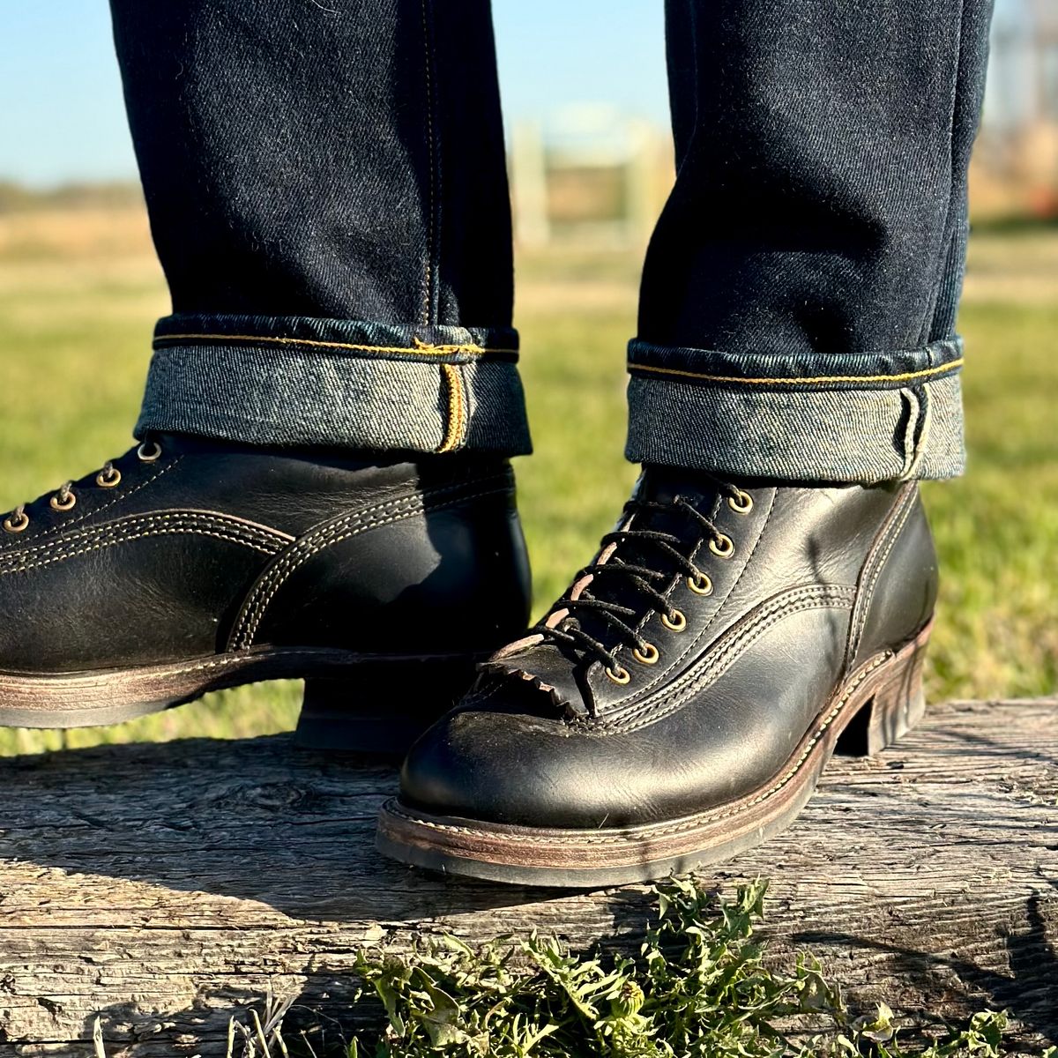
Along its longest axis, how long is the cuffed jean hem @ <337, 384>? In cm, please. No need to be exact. At full length, the cuffed jean hem @ <337, 384> measures close to 18 centimeters.
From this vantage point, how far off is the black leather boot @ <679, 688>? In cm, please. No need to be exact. The camera sees the black leather boot @ <679, 688> at a depth of 94 centimeters.
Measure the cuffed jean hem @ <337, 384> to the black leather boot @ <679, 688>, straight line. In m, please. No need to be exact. The actual distance between the cuffed jean hem @ <337, 384> and the black leather boot @ <679, 688> is close to 0.23 meters.
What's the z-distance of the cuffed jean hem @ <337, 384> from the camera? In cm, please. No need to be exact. Along the camera's viewing axis, the cuffed jean hem @ <337, 384> is 102 centimeters out.
